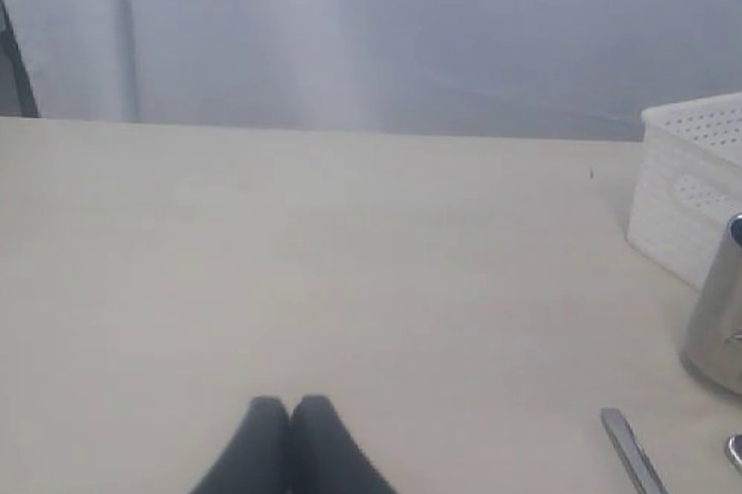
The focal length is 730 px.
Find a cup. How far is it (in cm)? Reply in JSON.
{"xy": [735, 309], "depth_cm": 36.0}
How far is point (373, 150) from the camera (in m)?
0.65
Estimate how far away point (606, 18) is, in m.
0.87
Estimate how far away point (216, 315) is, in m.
0.44
